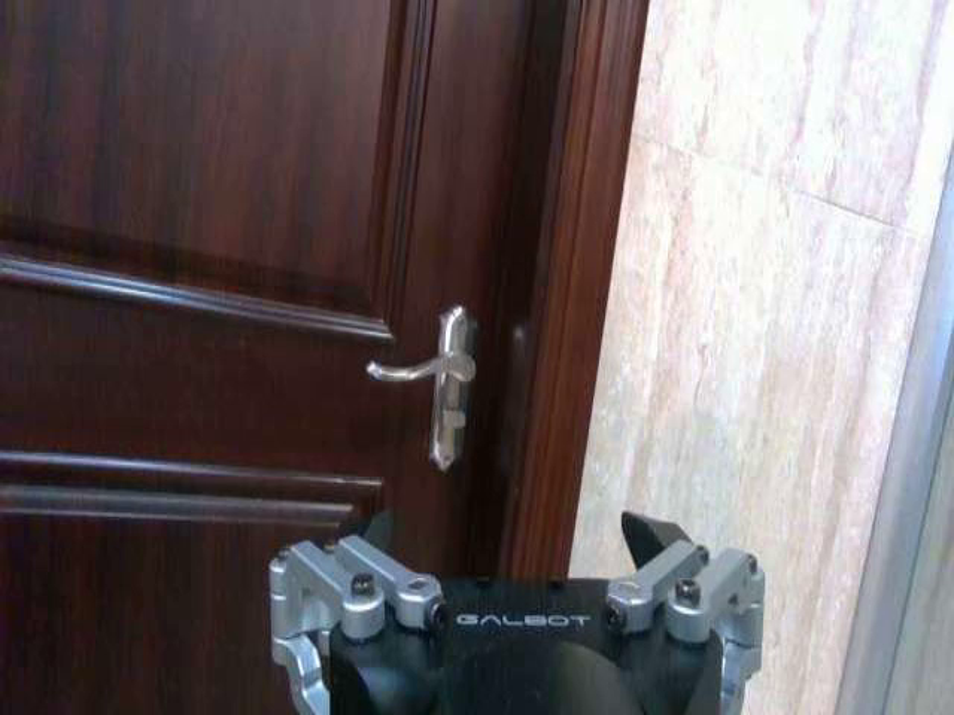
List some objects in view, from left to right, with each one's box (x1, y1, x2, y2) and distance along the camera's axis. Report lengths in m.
1. dark brown wooden door: [0, 0, 534, 714], 0.477 m
2. silver metal door handle: [367, 305, 477, 471], 0.522 m

